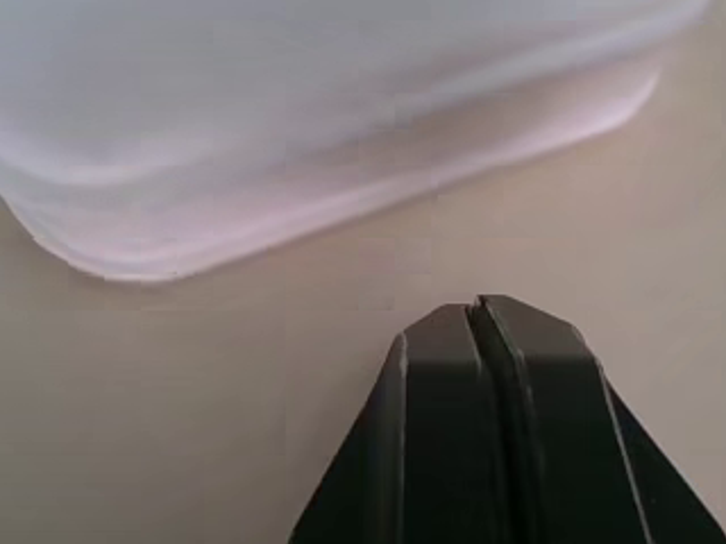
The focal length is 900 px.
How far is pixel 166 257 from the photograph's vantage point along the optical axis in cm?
9.8

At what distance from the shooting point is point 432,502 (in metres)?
0.062

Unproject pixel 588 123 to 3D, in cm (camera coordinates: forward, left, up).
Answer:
(10.5, -2.7, 1.8)

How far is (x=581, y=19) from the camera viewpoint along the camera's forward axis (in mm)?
91

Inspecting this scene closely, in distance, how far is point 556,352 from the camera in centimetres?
7.2

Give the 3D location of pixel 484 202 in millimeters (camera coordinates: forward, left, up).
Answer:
(106, -14, 8)

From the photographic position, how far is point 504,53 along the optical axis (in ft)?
0.315

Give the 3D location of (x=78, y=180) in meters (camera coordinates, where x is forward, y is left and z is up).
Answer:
(0.092, 0.029, 0.009)

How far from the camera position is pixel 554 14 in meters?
0.091

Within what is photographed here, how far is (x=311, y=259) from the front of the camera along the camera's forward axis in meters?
0.106

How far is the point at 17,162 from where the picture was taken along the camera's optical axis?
0.091m

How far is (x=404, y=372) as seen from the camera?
0.073 m
